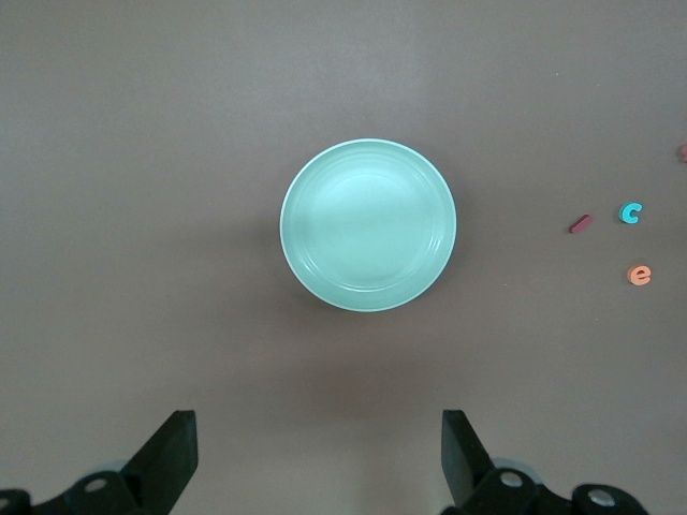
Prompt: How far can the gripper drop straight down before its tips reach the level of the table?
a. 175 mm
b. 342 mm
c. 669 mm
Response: b

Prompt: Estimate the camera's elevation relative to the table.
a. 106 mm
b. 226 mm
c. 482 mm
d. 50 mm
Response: c

